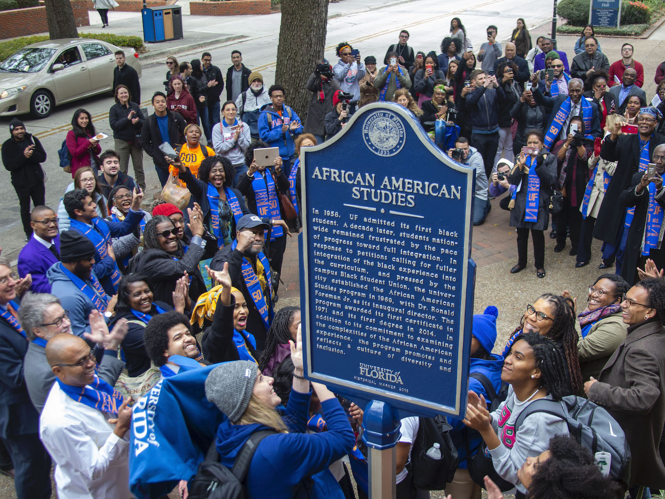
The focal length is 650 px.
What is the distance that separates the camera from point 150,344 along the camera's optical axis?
12.9ft

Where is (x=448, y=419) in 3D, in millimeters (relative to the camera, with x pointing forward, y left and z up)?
(3446, -618, -903)

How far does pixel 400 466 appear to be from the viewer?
138 inches

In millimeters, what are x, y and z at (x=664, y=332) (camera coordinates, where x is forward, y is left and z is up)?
(3911, -2037, -509)

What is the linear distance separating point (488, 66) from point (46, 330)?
12.1 m

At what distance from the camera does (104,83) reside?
1735 centimetres

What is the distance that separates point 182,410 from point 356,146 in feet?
4.85

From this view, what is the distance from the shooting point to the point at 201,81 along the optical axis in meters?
12.4

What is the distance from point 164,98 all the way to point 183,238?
13.6ft

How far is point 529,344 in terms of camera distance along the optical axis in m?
3.36

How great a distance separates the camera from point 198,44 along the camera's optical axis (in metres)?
24.9

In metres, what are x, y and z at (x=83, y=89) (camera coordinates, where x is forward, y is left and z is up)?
(16.77, 6.25, 4.02)

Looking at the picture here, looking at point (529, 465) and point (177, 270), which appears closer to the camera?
point (529, 465)

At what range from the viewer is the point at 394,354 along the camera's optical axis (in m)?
3.14

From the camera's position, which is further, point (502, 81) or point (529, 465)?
point (502, 81)

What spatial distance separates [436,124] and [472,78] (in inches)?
46.2

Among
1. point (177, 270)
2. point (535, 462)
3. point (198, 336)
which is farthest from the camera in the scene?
point (198, 336)

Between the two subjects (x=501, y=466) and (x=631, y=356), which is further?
(x=631, y=356)

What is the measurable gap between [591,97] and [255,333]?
5913 mm

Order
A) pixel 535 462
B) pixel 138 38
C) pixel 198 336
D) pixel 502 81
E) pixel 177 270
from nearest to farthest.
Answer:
pixel 535 462 < pixel 177 270 < pixel 198 336 < pixel 502 81 < pixel 138 38

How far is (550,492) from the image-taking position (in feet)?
8.37

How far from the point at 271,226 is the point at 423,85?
6.17 m

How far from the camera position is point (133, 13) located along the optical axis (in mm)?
33110
